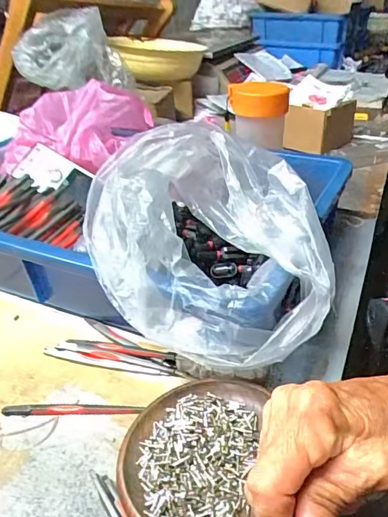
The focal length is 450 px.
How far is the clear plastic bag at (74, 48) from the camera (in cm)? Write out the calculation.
Edge pixels: (14, 65), (125, 65)
Actual span ≈ 17.5 cm
Span in pixels = 125 - 14 = 111 px
Depth = focal length × actual span / span in pixels = 450 × 17.5 / 111 = 70.9 cm
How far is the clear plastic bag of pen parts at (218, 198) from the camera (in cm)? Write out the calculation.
Edge pixels: (86, 246), (329, 246)
Actual span ≈ 18.2 cm
Span in pixels = 329 - 86 = 243 px
Depth = focal length × actual span / span in pixels = 450 × 18.2 / 243 = 33.7 cm
